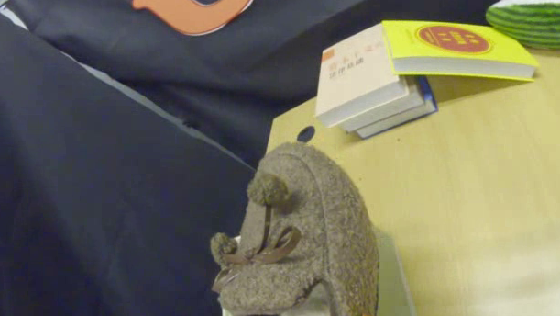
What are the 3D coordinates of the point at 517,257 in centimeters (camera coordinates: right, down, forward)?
(27.9, 12.7, 25.6)

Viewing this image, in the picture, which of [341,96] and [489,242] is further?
[341,96]

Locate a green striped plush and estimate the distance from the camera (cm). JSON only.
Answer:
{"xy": [556, 21], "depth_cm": 29.4}

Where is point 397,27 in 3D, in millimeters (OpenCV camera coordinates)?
(203, -299, 499)

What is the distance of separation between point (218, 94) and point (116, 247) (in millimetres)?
610

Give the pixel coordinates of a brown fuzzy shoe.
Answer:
[300, 242]

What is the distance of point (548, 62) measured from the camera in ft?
1.19

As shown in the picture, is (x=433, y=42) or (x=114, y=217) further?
(x=114, y=217)

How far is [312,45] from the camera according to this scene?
28.54 inches

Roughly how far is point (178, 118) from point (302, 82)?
1.488 ft

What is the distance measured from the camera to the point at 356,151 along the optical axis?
0.57m

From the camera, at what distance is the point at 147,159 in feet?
3.01

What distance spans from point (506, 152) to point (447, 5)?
1.520 ft

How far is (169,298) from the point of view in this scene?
0.84 metres

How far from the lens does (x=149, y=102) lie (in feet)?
3.14

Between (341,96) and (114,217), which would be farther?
(114,217)

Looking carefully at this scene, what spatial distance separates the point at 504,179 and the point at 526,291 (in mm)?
181

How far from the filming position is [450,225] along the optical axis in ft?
1.15

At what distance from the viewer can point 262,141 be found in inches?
41.30
